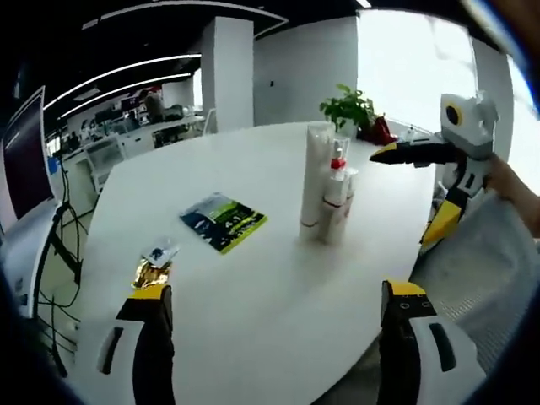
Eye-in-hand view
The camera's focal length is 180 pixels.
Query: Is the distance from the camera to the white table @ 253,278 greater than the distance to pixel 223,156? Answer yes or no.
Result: No
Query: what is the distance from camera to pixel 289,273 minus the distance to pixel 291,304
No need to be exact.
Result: ~4 cm
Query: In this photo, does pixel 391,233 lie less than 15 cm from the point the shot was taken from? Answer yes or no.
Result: No
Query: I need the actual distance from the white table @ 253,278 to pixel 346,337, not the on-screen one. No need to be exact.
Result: ~15 cm
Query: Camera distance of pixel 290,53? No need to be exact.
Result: ~236 cm
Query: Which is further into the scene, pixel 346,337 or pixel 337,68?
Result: Pixel 337,68
